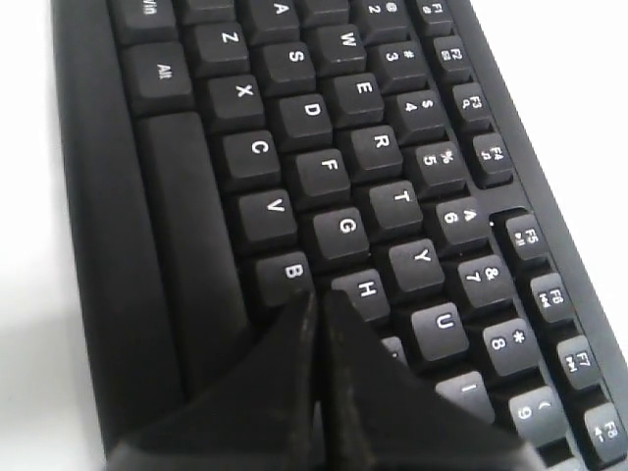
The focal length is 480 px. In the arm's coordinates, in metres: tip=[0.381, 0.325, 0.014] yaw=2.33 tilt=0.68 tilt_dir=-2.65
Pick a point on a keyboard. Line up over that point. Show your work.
Keyboard: pixel (334, 170)
Going straight down, the gripper lands at: (313, 351)
Offset right in the image ~ 0.006 m
Offset up in the image ~ 0.051 m
Image right, in the arm's axes = (cos(yaw), sin(yaw)) = (cos(2.33), sin(2.33)) = (-0.688, 0.725)
Image up, in the arm's axes = (-sin(yaw), cos(yaw)) = (-0.725, -0.688)
Move = offset right * image right + offset up * image up = 0.006 * (-0.688, 0.725) + 0.051 * (-0.725, -0.688) = (-0.041, -0.031) m
Goal = tip + move = (0.381, 0.325) + (-0.041, -0.031) = (0.340, 0.294) m
Length of the move = sqrt((-0.041)**2 + (-0.031)**2) = 0.051 m
Lined up before moving (within 0.02 m)? 0.051 >= 0.02, so no
